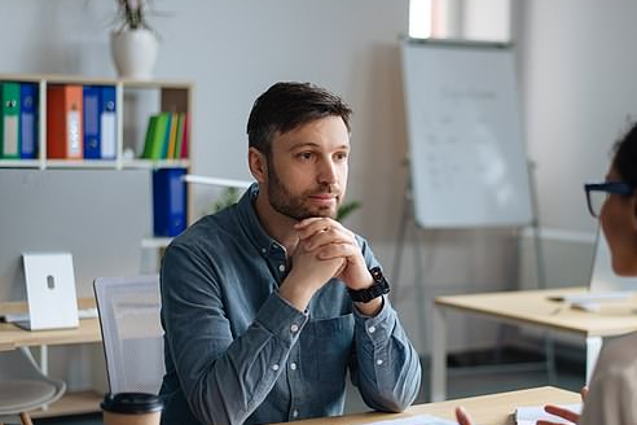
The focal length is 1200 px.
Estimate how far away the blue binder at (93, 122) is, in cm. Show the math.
Edge pixels: (92, 85), (91, 159)
Physical span ~ 31.1 cm
Span in the image = sqrt((92 - 91)**2 + (159 - 85)**2) = 74 px
Depth = focal length * physical span / span in the image = 1200 * 31.1 / 74 = 504.3 cm
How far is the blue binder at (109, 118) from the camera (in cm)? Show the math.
Edge pixels: (108, 86), (108, 159)
Physical span ~ 31.3 cm
Span in the image = 159 - 86 = 73 px
Depth = focal length * physical span / span in the image = 1200 * 31.3 / 73 = 514.5 cm
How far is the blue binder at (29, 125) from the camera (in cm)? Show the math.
Edge pixels: (29, 82), (29, 159)
Physical span ~ 31.9 cm
Span in the image = 159 - 82 = 77 px
Depth = focal length * physical span / span in the image = 1200 * 31.9 / 77 = 497.1 cm
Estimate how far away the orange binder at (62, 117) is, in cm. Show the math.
Edge pixels: (65, 84), (64, 159)
Physical span ~ 31.5 cm
Span in the image = sqrt((65 - 64)**2 + (159 - 84)**2) = 75 px
Depth = focal length * physical span / span in the image = 1200 * 31.5 / 75 = 504.0 cm
